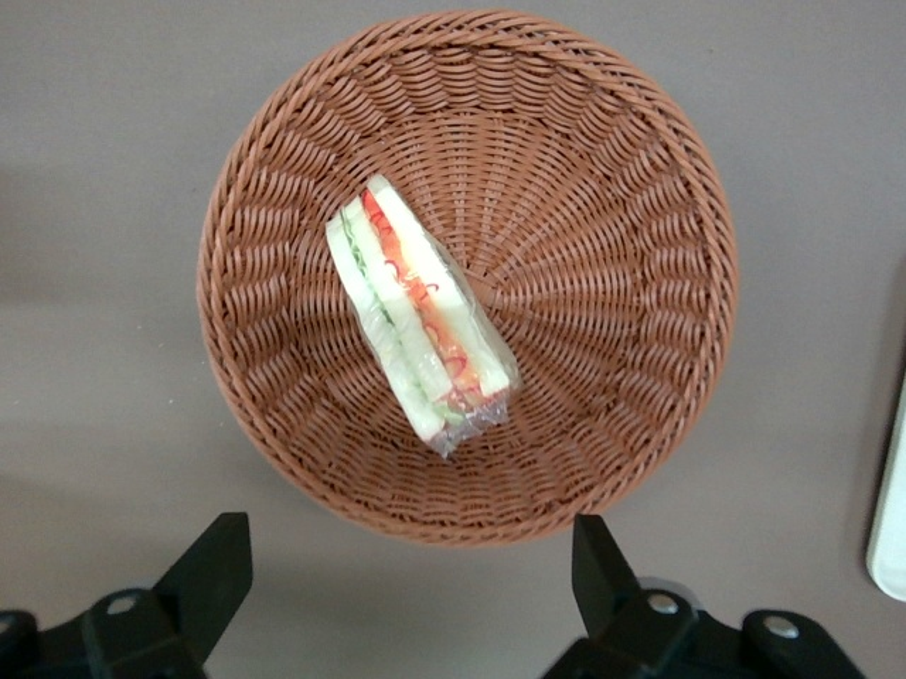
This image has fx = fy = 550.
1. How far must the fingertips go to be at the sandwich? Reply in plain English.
Distance from the claw tips to the sandwich is estimated at 10.4 centimeters.
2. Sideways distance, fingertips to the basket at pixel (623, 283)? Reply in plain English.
The lateral move that lines the hand up with the basket is 11.6 centimeters to the right.
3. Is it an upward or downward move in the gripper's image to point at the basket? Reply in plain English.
Going by the hand-eye camera, the hand must shift toward the basket up.
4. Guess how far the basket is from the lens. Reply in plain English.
Along the camera's viewing axis, the basket is 33.9 centimeters out.
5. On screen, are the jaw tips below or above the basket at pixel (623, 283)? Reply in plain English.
The jaw tips appear below the basket at pixel (623, 283) in the shot.
